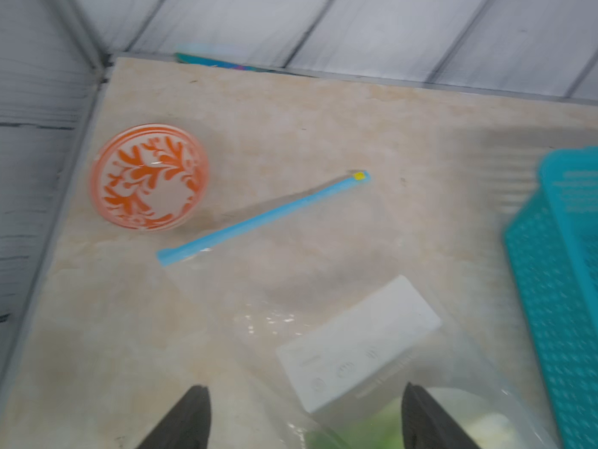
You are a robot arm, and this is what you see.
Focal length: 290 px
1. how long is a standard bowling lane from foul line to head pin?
It's 60 feet, or about 18.3 m.
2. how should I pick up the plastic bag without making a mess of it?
Pinch a fold of the thin plastic gently and lift slowly, since it's flexible and could slip or snag.
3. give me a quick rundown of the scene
A clear zipper bag with a white label panel and something pale green inside lies on a beige, stone-look surface. A round item with an orange leafy pattern sits to the left and a teal basket is at the right edge. Grey-white panels run along the back and left side.
4. From where this photo was taken, how far away is the orange-patterned cup at 149,176 in cm? Leave out the unit.
33.1
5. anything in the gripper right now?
Nothing looks gripped; the two dark fingers are open above the lower part of the scene.
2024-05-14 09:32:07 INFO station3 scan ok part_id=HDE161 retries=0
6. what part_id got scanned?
HDE161
7. Quick check: how far is the yellow slider at 358,176 from the spot at 563,358 in cm? Leave out the unit.
26.5
